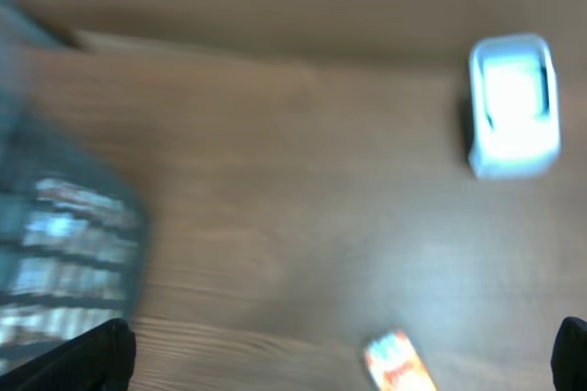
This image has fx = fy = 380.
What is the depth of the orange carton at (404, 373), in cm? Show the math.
Actual size ~ 5.2 cm
Edge pixels: (379, 386), (422, 364)
Size in the image = sqrt((422 - 379)**2 + (386 - 364)**2) = 48 px
Distance = focal length * actual size / size in the image = 380 * 5.2 / 48 = 41.2 cm
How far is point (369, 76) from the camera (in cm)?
51.4
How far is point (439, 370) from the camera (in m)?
0.41
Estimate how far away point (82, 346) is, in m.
0.08
